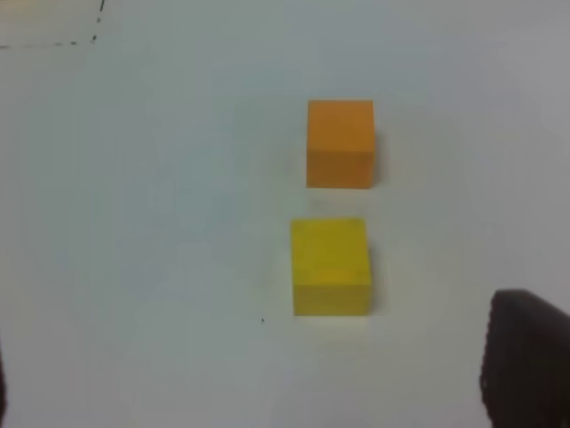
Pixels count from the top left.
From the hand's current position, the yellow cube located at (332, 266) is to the right.
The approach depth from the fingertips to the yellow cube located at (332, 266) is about 209 mm.
